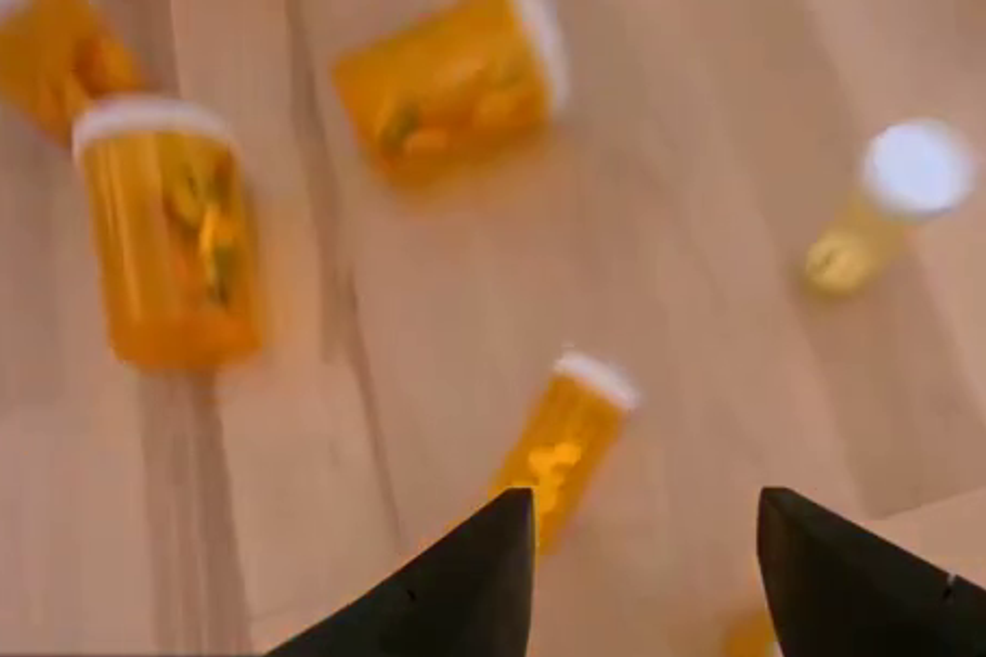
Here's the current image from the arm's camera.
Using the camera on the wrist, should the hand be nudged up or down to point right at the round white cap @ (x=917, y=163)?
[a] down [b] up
b

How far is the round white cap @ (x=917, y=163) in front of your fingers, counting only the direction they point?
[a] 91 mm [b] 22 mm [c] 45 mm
a

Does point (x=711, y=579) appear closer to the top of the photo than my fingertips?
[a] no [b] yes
a

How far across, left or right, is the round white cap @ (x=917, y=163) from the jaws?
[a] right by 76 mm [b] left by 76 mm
a

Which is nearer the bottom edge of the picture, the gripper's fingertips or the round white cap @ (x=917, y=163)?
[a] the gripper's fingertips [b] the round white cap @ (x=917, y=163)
a

